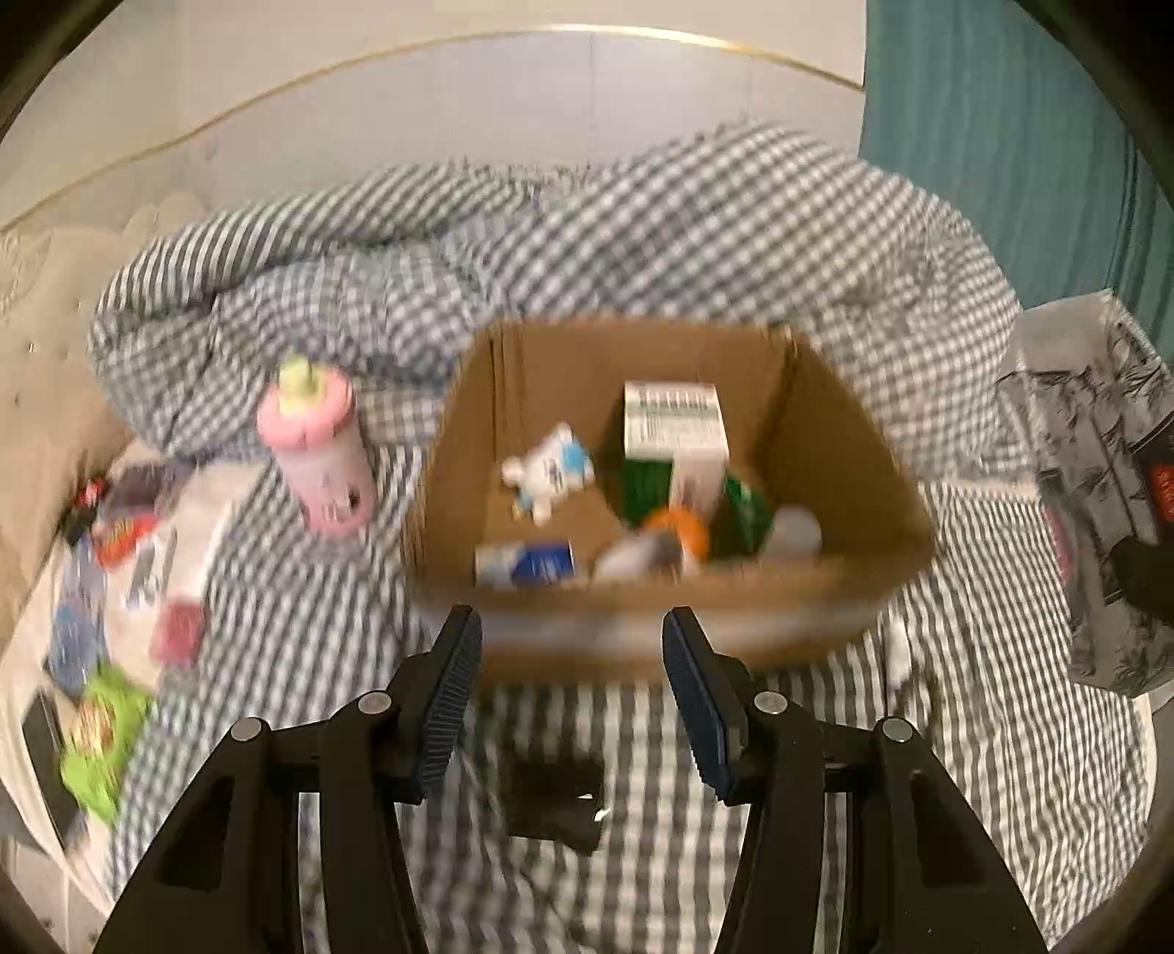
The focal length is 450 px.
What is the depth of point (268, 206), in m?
0.31
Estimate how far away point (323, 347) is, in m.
0.38
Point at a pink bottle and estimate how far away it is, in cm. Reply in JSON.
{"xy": [307, 425], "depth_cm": 28.8}
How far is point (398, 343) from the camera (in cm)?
36.0
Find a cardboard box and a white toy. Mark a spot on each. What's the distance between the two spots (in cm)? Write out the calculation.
Cardboard box: at (800, 439), depth ≈ 33.7 cm
White toy: at (556, 468), depth ≈ 36.0 cm
Offset in the image plane ≈ 20.3 cm
Depth offset = 36.0 - 33.7 = 2.3 cm
Total distance = sqrt(offset in the image plane^2 + depth offset^2) = sqrt(20.3^2 + 2.3^2) = 20.4 cm
